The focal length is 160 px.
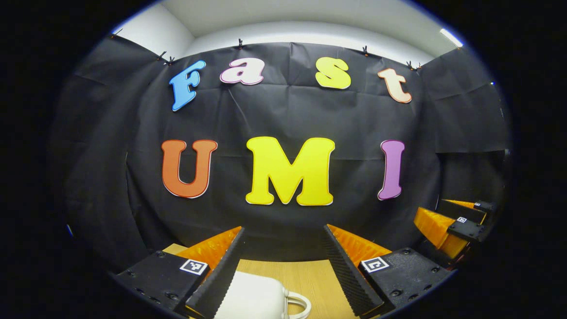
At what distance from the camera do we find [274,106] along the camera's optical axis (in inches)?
20.28

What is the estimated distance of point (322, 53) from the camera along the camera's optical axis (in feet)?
1.75

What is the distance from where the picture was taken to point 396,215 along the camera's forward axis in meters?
0.52

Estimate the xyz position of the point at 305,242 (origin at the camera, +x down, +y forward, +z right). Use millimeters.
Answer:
(365, 513, 84)

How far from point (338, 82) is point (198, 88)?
57.9cm

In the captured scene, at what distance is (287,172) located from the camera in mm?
512

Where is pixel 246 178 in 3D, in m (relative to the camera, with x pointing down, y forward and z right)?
(0.072, 0.511, -0.125)

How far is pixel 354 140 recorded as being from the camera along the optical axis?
529 mm

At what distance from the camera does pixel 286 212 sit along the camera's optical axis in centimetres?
51.5

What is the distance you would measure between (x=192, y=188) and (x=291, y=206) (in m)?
0.38

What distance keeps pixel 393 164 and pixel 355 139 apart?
22.4 centimetres

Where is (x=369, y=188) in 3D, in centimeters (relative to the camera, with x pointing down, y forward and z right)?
(12.8, 52.7, 33.8)

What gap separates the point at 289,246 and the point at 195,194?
1.388ft

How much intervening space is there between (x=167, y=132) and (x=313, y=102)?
1.954ft

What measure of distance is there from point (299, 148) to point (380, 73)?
2.037 feet

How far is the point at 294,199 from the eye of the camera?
20.37 inches

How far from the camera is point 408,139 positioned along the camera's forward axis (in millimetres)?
529

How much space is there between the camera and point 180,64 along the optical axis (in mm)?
499
